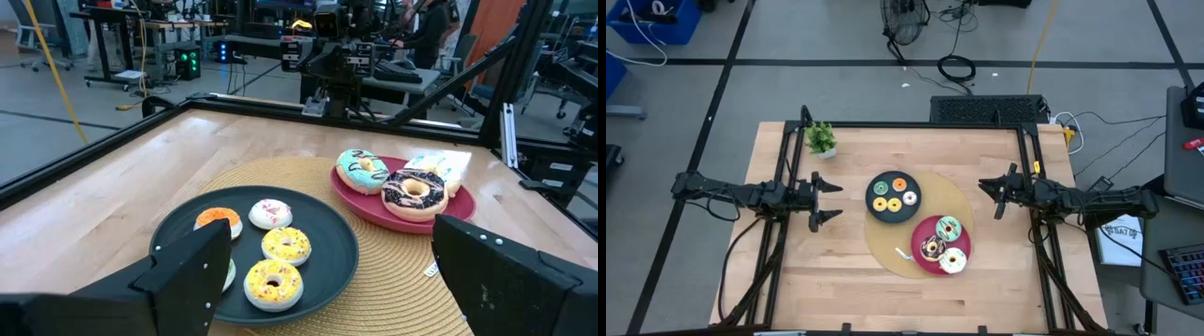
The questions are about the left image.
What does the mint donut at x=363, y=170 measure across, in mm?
I'd say 75 millimetres.
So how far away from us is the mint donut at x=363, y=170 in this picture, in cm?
I'd estimate 43.2 centimetres.
